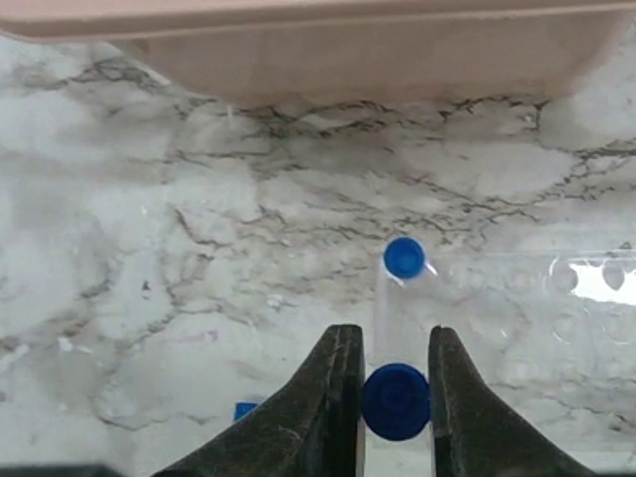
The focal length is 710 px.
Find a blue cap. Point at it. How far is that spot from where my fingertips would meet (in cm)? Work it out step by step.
Where the fingertips would meet: pixel (398, 344), depth ≈ 14.9 cm
Blue cap: pixel (397, 387), depth ≈ 13.8 cm
Ahead = object depth − fingertip depth = 13.8 − 14.9 = -1.1 cm
Right of the fingertips ≈ 0.0 cm
Down from the fingertips ≈ 0.7 cm
Straight-line distance = √(ahead² + right² + down²) = √((-1.1)² + 0.0² + 0.7²) = 1.3 cm
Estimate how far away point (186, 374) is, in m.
0.32
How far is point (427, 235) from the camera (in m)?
0.31
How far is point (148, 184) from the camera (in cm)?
32.8
